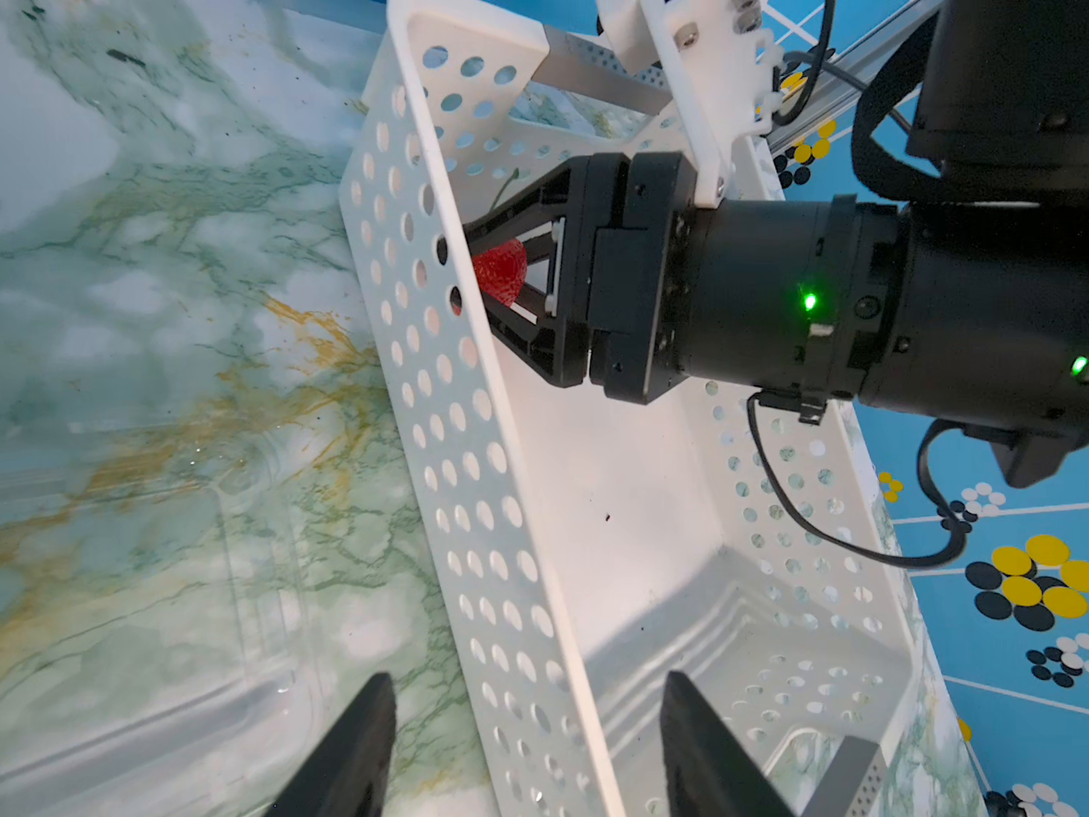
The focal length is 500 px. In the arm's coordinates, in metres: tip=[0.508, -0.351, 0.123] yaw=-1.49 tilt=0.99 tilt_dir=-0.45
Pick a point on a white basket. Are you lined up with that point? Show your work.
White basket: at (621, 560)
Spot straight below the gripper: (344, 658)
Gap right in the picture ≈ 0.139 m
Gap up in the picture ≈ 0.036 m
Picture right, in the arm's axes = (cos(yaw), sin(yaw)) = (cos(-1.49), sin(-1.49)) = (0.081, -0.997)
Picture up, in the arm's axes = (-sin(yaw), cos(yaw)) = (0.997, 0.081)
Move = gap right × picture right + gap up × picture up = 0.139 × (0.081, -0.997) + 0.036 × (0.997, 0.081) = (0.047, -0.136) m
New position = tip + move = (0.508, -0.351) + (0.047, -0.136) = (0.555, -0.487) m
Distance to move = √(0.047² + (-0.136)²) = 0.144 m
Lined up (within 0.02 m)? 0.144 ≥ 0.02, so no
